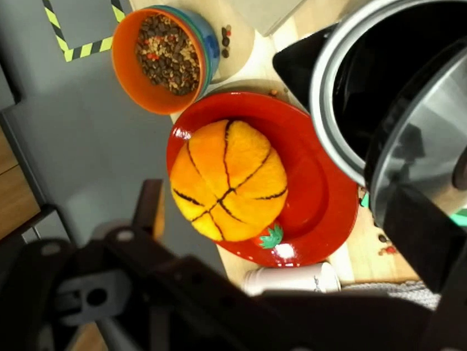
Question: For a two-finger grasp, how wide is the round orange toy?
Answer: 5 inches

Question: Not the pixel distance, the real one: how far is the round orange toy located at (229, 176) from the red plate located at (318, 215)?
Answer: 6 inches

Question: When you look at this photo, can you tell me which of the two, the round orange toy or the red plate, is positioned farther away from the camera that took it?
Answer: the red plate

